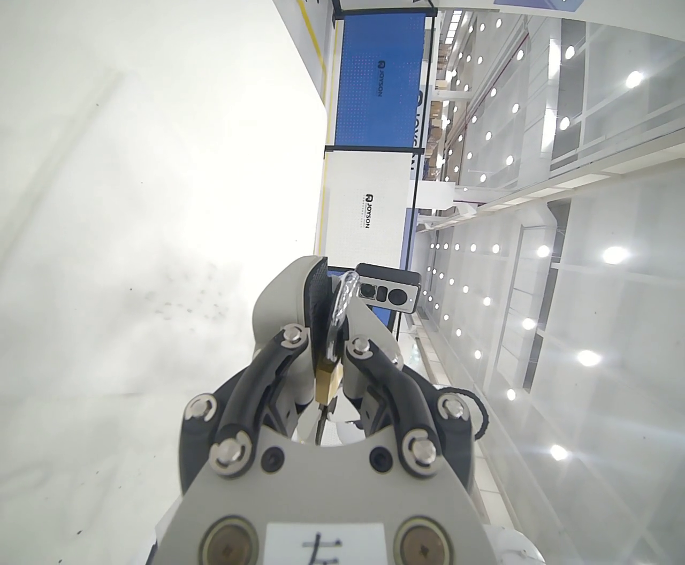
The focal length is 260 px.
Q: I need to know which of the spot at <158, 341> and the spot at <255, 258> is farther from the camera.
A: The spot at <255, 258>.
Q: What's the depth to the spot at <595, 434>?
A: 3493 mm.
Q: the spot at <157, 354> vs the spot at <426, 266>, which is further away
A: The spot at <426, 266>.
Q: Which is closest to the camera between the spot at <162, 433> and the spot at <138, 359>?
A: The spot at <138, 359>.
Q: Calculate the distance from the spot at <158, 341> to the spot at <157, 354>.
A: 12 mm.
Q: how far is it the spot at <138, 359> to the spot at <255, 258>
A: 204 mm.
